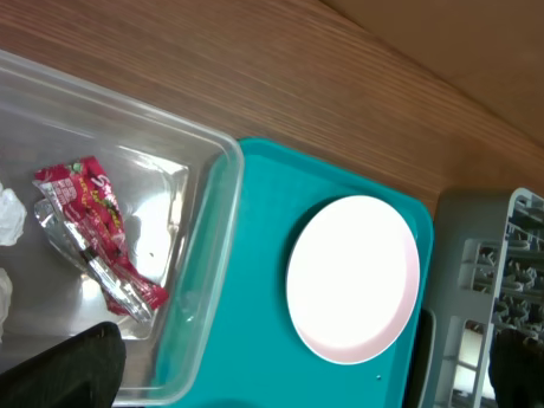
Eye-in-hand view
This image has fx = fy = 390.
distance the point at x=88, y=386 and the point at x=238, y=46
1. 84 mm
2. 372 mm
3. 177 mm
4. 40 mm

2

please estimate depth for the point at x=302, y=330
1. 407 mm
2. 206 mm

1

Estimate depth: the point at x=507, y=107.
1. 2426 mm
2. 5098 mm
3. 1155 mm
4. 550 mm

4

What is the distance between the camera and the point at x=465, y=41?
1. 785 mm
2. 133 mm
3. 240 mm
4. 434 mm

4

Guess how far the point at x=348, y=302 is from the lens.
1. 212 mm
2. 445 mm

2

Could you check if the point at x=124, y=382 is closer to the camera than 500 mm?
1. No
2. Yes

2

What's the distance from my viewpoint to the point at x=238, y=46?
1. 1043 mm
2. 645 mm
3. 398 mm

3

